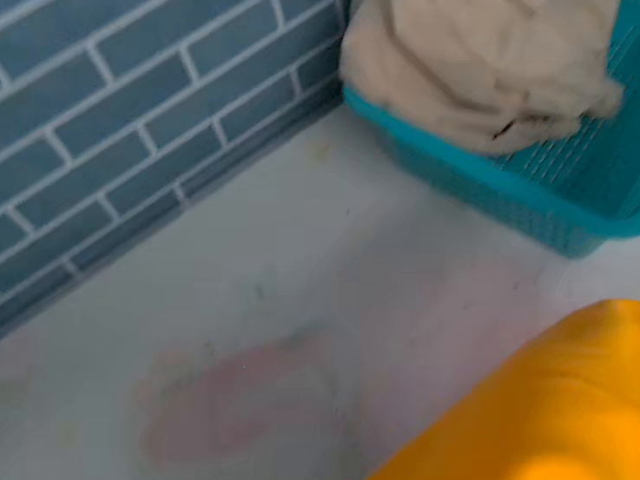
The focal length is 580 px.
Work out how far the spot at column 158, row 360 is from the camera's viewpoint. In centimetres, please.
That's 52.4 centimetres.
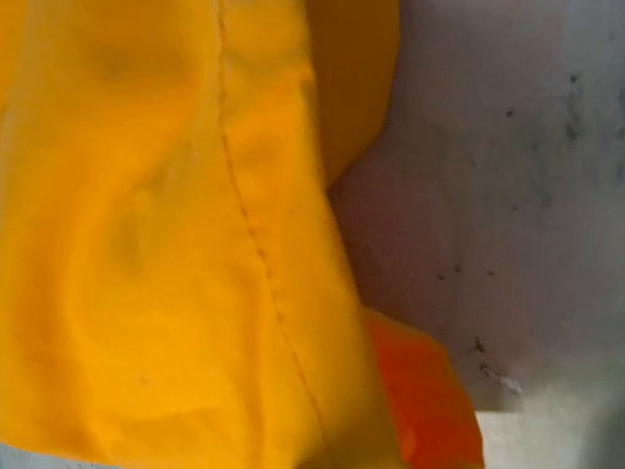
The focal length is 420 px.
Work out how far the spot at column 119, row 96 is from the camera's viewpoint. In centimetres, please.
That's 12.3 centimetres.
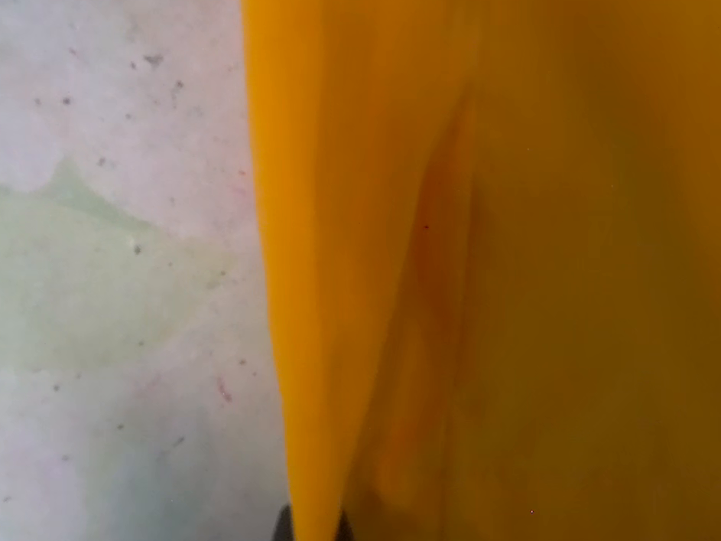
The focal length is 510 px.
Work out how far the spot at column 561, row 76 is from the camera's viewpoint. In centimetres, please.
That's 9.8 centimetres.
